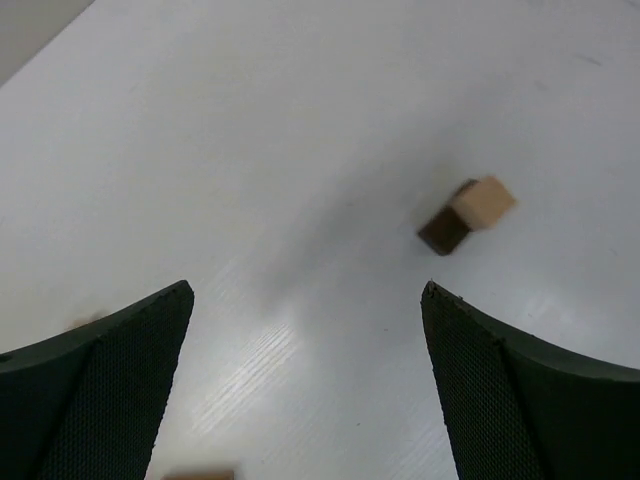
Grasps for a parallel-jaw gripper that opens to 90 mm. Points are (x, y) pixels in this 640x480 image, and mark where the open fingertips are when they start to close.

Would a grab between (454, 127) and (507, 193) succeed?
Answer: No

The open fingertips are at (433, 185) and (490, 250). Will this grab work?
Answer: Yes

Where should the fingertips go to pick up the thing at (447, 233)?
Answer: [[437, 193], [484, 244]]

